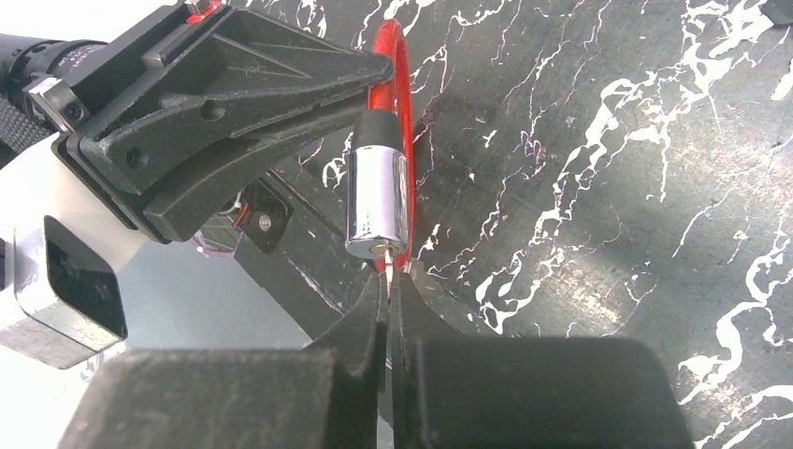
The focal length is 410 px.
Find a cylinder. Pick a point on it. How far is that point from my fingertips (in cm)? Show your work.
Where the fingertips would meet: pixel (375, 276), depth ≈ 14.9 cm
Cylinder: pixel (378, 233), depth ≈ 14.7 cm
Ahead = object depth − fingertip depth = 14.7 − 14.9 = -0.2 cm
Right of the fingertips ≈ 0.1 cm
Down from the fingertips ≈ -1.6 cm
Total distance = √(ahead² + right² + down²) = √((-0.2)² + 0.1² + (-1.6)²) = 1.6 cm
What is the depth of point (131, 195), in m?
0.159
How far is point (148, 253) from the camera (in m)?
0.640
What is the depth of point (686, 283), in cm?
27.2
